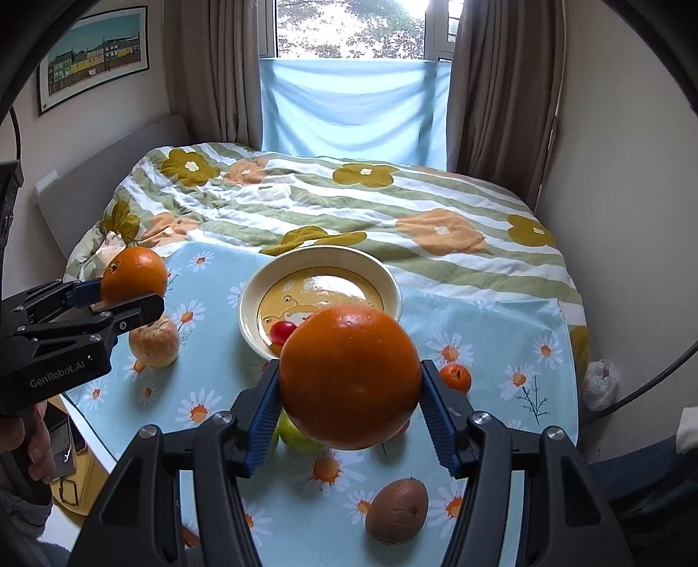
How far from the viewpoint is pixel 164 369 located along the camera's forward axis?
11.02 inches

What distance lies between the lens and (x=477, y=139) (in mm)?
1081

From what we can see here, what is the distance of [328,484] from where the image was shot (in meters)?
0.205

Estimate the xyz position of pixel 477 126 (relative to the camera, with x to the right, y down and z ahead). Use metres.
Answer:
(0.642, -0.859, 1.028)

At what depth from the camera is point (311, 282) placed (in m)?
0.376

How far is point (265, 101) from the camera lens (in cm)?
125.0

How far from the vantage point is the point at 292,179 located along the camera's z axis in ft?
3.348

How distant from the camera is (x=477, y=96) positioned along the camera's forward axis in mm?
922

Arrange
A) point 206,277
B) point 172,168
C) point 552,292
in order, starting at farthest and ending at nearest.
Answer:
point 172,168 → point 552,292 → point 206,277

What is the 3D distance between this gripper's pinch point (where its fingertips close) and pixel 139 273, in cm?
14.7

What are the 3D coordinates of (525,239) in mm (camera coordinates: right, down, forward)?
(608, -203, 766)

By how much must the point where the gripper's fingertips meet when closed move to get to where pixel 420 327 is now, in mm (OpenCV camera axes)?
(89, 1, 201)

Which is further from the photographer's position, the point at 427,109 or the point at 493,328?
the point at 427,109

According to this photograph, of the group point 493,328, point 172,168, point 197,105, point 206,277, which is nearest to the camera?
point 493,328

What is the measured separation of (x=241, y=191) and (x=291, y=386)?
1.138 metres

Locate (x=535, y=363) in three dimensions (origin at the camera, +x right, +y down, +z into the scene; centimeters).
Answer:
(24.5, 8.7, 28.5)

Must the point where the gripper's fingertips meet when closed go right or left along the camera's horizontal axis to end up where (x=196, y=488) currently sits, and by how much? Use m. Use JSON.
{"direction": "left", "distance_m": 0.036}

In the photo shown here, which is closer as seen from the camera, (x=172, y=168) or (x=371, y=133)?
(x=172, y=168)

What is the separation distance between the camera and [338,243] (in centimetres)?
70.4

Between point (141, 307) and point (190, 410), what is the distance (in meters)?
0.179

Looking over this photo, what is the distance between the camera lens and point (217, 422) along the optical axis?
66mm

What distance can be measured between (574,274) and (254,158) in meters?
1.606

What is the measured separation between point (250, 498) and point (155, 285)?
0.207 meters

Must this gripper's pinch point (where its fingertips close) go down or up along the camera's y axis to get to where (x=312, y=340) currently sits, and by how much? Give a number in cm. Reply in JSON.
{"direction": "up", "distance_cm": 2.2}

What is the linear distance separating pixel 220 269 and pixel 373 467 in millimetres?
370

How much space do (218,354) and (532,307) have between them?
0.460 metres

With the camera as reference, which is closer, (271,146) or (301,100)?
(301,100)
